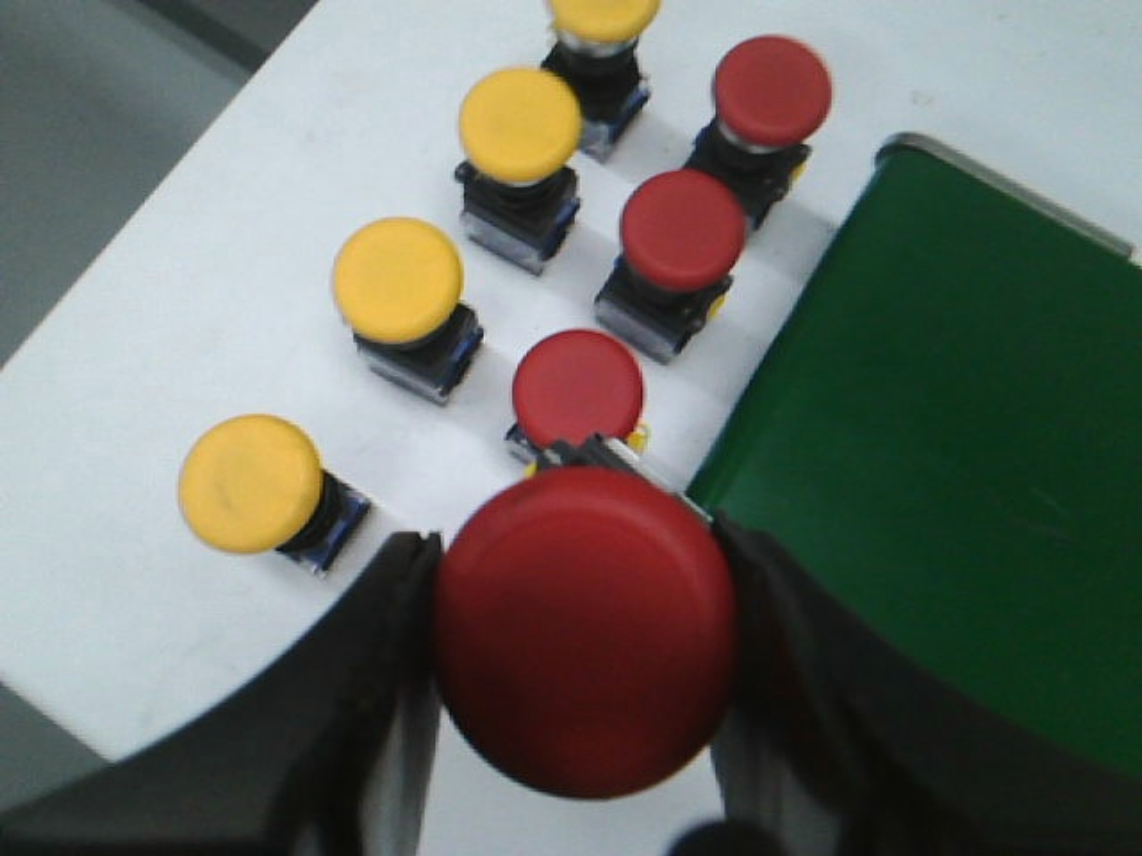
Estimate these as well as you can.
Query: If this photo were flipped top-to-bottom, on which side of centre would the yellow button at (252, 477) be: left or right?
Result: Left.
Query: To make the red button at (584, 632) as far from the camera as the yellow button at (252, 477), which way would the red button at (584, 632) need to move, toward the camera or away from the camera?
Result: Away from the camera.
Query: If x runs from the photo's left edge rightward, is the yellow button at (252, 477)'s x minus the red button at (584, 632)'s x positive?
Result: No.
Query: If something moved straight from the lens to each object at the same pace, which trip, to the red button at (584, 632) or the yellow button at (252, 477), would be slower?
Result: The yellow button.
